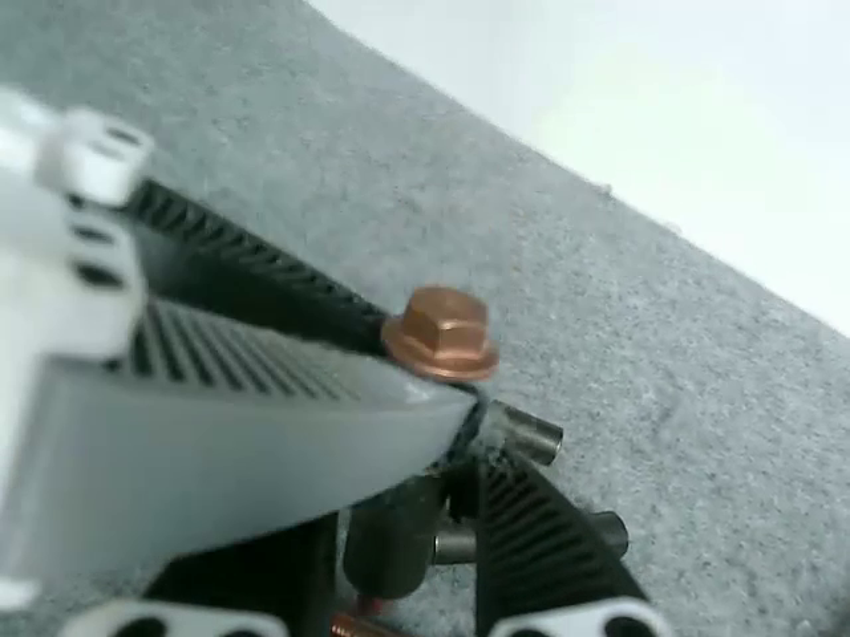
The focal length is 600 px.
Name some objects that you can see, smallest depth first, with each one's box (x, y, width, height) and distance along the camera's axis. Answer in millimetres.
1. dark metal cylinder: [343, 475, 102, 125], 117 mm
2. dark metal cylinder: [588, 511, 42, 46], 224 mm
3. dark metal cylinder: [494, 401, 69, 65], 249 mm

